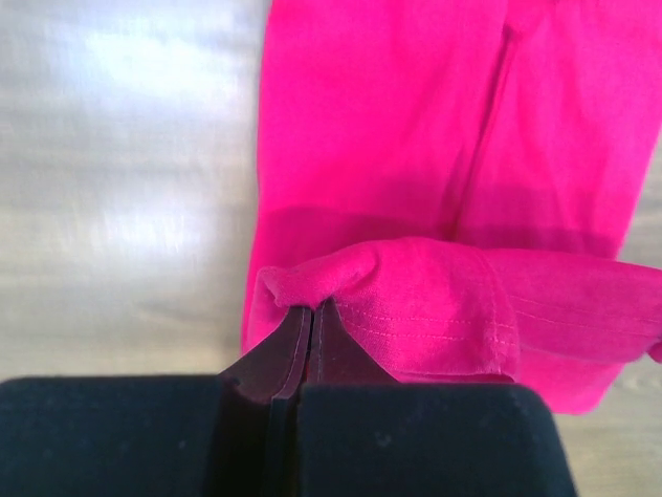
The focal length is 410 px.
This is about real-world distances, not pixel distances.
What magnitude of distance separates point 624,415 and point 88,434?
1.283 ft

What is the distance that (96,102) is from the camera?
0.190m

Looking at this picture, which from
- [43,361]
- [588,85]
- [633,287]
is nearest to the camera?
[633,287]

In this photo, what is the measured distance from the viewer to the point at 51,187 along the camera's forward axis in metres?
0.202

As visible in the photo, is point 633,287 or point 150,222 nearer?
point 633,287

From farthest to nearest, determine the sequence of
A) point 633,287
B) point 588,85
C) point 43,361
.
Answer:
1. point 43,361
2. point 588,85
3. point 633,287

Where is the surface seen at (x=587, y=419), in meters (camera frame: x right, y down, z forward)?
(0.197, 0.131, 0.308)

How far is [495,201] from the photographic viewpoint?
22.0cm

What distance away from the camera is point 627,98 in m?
0.212

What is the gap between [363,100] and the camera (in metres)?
0.198

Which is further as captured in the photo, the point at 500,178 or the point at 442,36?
the point at 500,178

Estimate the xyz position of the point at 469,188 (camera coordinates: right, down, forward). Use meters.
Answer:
(0.074, -0.032, 0.218)

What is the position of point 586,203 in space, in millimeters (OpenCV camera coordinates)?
(143, -25, 228)

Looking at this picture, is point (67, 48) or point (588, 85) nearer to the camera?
point (67, 48)

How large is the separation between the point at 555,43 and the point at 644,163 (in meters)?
0.089

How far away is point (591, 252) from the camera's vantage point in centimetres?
23.4

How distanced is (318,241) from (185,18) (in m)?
0.119

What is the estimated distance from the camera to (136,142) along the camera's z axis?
199 millimetres

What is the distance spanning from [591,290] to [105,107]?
0.236 meters

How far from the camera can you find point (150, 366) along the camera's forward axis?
24.7 cm

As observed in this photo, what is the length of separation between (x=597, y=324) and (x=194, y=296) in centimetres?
20.4

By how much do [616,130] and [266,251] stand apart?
7.77 inches

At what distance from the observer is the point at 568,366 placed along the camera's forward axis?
21.0 cm
